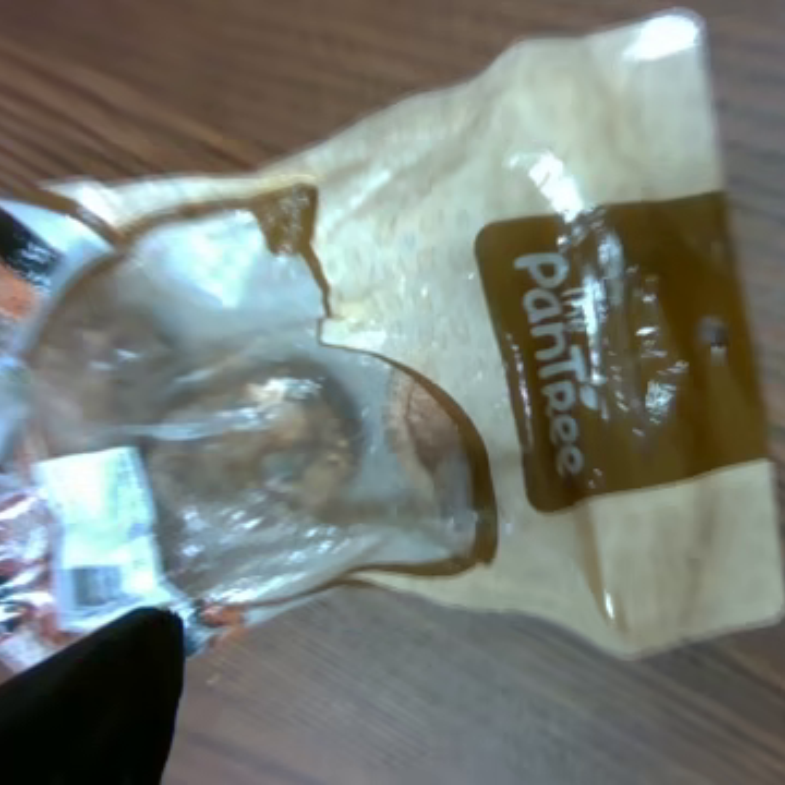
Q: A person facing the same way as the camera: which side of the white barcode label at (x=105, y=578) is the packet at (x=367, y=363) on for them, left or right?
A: right
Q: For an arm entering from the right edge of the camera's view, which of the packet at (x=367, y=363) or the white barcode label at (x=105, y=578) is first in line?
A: the packet
